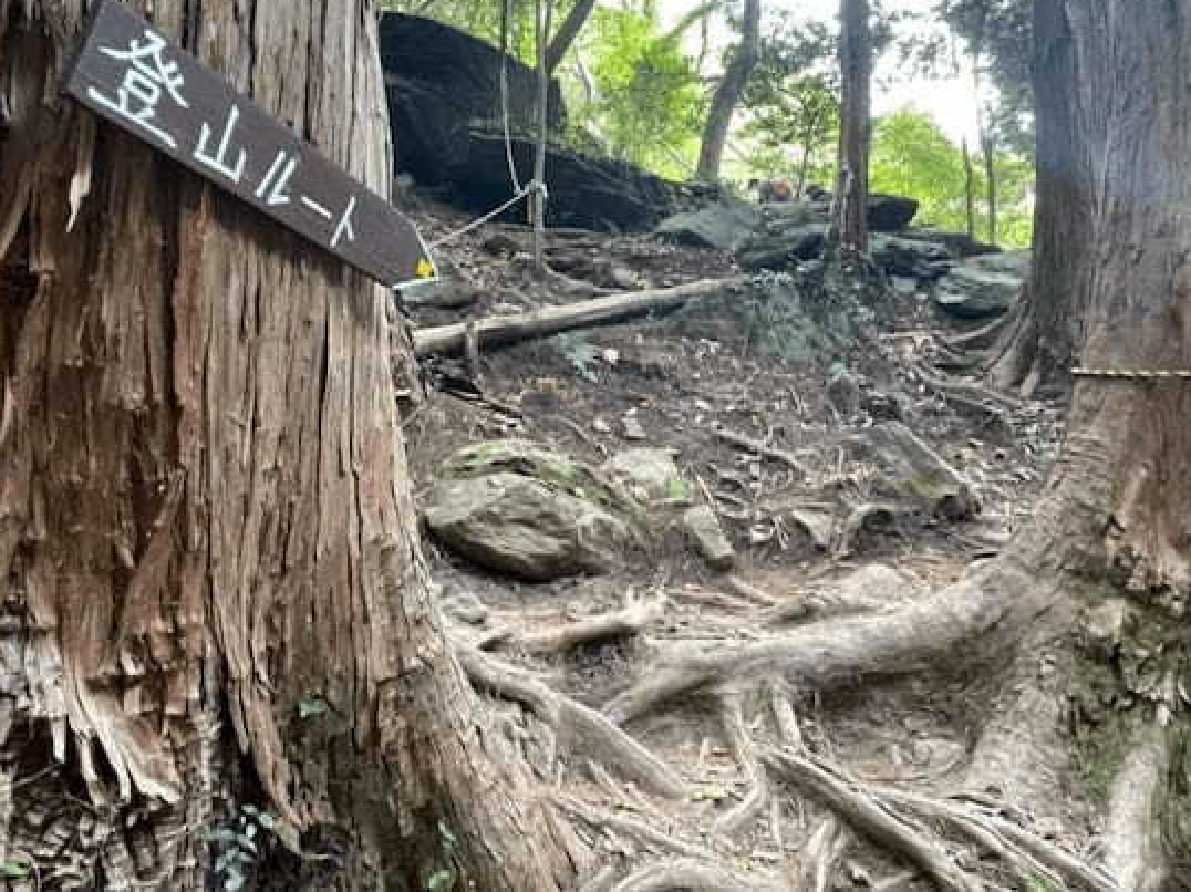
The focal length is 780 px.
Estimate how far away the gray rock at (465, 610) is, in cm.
347.4
